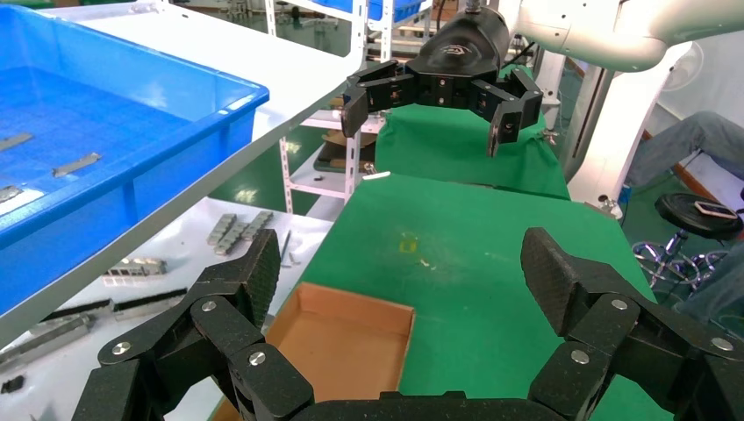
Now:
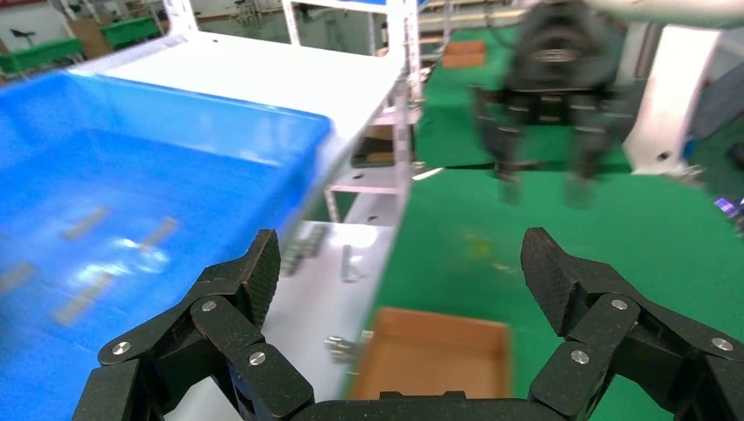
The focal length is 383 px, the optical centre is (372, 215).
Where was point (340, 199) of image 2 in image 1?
[299, 199]
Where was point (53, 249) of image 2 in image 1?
out of view
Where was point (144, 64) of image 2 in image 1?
[105, 22]
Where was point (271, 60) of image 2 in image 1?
[235, 41]
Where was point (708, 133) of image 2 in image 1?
[643, 184]
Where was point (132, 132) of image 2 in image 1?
[76, 77]
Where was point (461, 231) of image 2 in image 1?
[396, 229]
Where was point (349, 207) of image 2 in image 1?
[309, 208]
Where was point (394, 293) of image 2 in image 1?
[321, 275]
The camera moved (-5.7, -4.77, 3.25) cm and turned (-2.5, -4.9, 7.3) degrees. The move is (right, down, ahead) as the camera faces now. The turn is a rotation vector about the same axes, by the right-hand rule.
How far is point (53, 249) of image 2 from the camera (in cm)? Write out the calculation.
Same point in image 1: out of view, so can't triangulate
Estimated depth ~ 32.3 cm
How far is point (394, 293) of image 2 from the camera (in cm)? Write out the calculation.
Same point in image 1: (321, 275)
Lens distortion: small
Without the rotation = (321, 275) rotated by (2.5, 4.9, -7.3) degrees = (361, 262)
Parallax in x = 361 - 394 = -33 px
Pixels from centre = 361 - 372 = -11 px
Depth = (focal length * move right - pixels from centre * move ahead) / parallax = (383 * (-5.7) - (-11) * 3.25) / (-33) = (-2183.1 - (-35.75)) / (-33) = -2147.35 / (-33) = 65.1 cm
